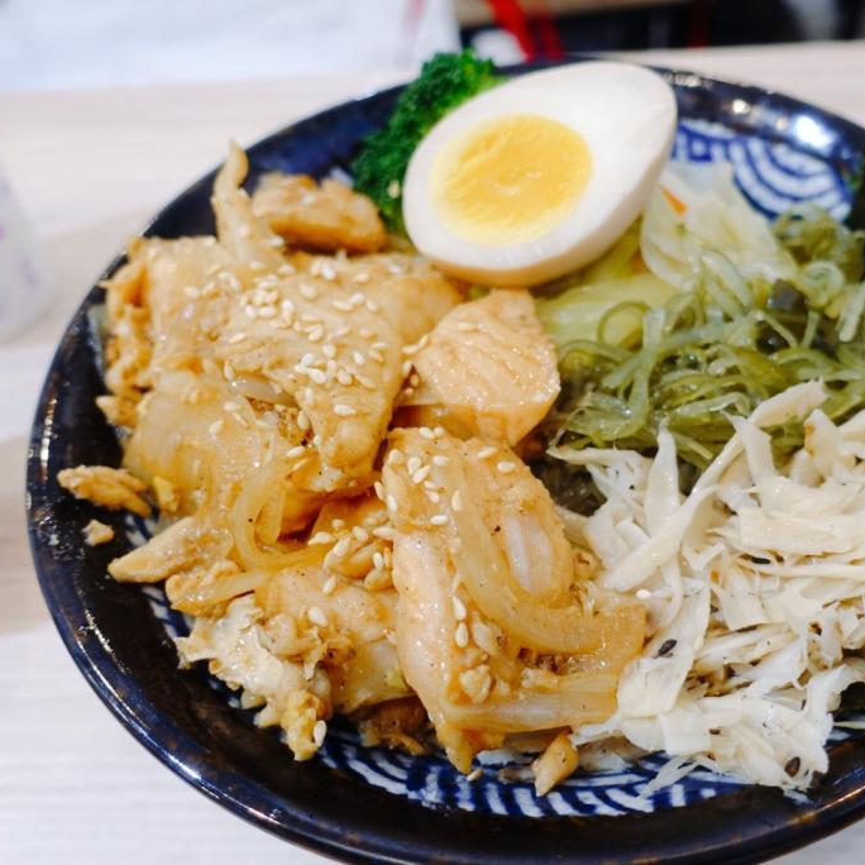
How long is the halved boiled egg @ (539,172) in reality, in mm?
60
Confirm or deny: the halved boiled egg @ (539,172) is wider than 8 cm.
No
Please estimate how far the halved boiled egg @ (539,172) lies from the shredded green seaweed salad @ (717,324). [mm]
49
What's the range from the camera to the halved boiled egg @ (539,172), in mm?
234
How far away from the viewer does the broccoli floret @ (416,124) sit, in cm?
24.9
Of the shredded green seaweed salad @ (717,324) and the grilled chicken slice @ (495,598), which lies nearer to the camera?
grilled chicken slice
